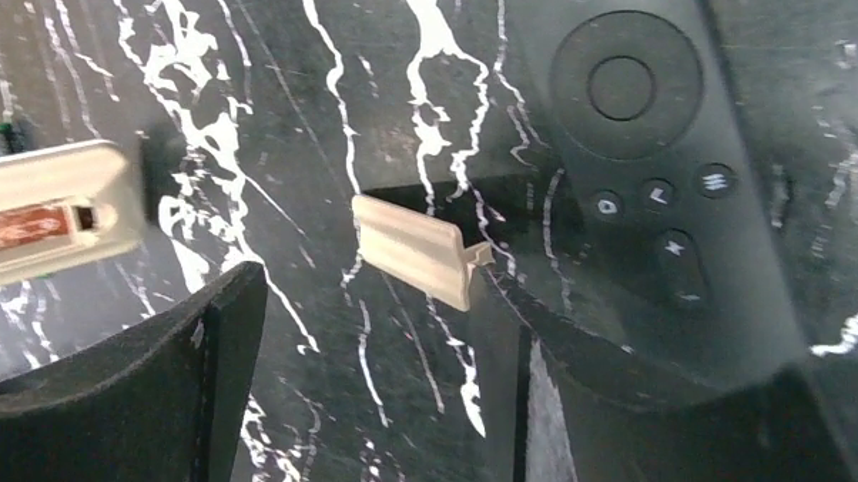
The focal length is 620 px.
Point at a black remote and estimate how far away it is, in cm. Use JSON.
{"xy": [606, 4], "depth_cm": 13.1}
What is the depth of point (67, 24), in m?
0.253
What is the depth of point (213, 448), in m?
0.108
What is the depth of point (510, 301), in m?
0.111
